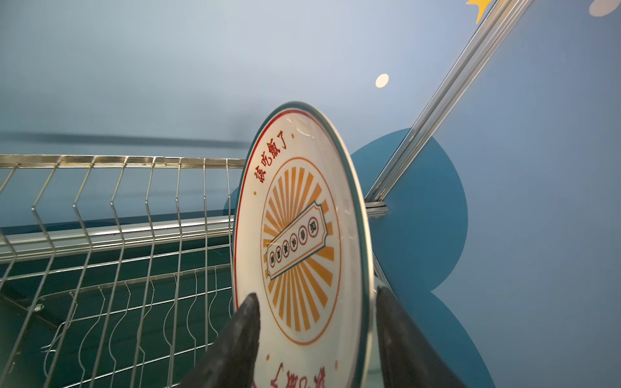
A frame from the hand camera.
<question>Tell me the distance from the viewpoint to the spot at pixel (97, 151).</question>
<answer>0.331m</answer>
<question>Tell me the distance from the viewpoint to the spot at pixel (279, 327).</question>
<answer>0.166m</answer>
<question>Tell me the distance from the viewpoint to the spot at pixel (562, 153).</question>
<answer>0.325m</answer>
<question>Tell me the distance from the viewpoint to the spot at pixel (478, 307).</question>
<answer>0.429m</answer>
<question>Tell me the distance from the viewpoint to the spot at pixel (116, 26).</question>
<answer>0.243m</answer>
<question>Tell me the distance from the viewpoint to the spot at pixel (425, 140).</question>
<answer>0.528m</answer>
